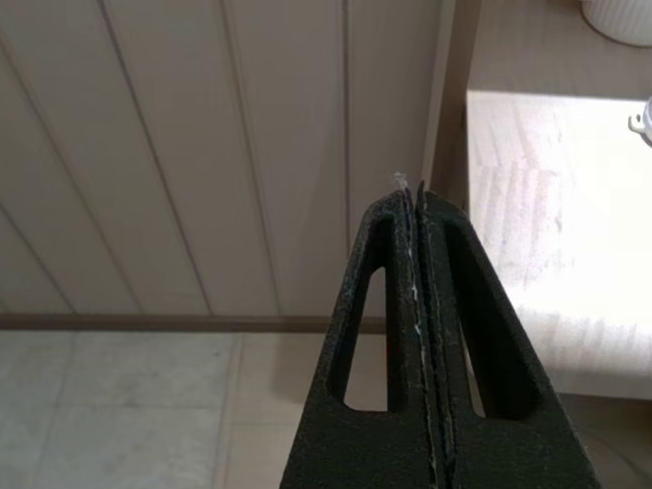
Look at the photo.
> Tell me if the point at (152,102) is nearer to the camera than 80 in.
yes
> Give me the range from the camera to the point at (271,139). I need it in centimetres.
Depth: 83.1 cm.
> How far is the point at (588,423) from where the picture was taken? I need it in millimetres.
Close to 1126 mm.
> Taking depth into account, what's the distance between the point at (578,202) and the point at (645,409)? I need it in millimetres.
They're about 869 mm apart.
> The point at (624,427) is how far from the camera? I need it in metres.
It's 1.118 m away.
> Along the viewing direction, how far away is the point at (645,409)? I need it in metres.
I'd say 1.130 m.
